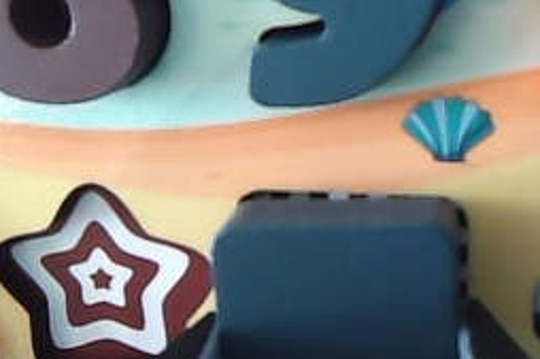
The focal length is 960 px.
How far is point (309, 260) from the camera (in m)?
0.11
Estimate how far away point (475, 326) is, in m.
0.11
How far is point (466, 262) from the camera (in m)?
0.14
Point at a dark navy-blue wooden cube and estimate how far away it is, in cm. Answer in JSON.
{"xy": [341, 289], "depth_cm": 11.1}
